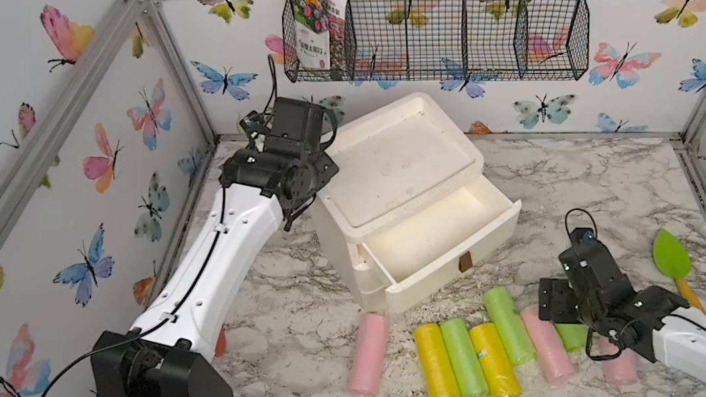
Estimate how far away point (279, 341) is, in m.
0.91
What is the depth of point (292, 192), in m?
0.57
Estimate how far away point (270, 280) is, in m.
0.99
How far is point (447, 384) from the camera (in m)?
0.83
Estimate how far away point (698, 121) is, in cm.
120.7
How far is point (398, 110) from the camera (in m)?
0.90
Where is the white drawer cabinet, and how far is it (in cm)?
(408, 196), 81.2 cm
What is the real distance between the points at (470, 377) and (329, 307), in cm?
29.6
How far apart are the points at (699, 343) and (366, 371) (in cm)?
51.9
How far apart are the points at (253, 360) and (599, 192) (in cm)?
79.1
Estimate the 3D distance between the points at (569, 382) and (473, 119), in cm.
63.9
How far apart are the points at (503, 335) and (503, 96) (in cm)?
56.6
